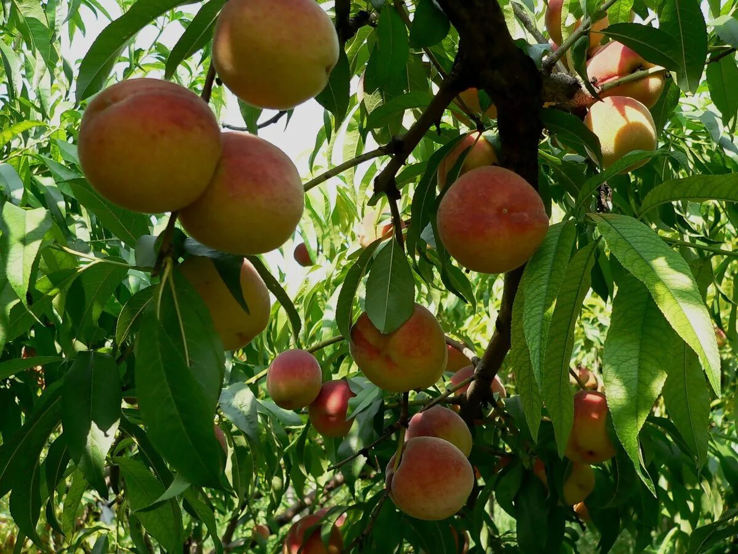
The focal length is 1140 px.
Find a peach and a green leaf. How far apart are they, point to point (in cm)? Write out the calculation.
Peach: at (148, 144), depth ≈ 57.3 cm
Green leaf: at (634, 364), depth ≈ 59.4 cm
Gap across the image ≈ 27.3 cm
Depth gap = 59.4 − 57.3 = 2.1 cm
Total distance = √(gap across the image² + depth gap²) = √(27.3² + 2.1²) = 27.4 cm
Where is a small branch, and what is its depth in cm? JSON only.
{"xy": [349, 165], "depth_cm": 71.6}
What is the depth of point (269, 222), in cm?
60.6
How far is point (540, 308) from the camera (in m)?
0.605
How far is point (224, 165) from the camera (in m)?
0.608
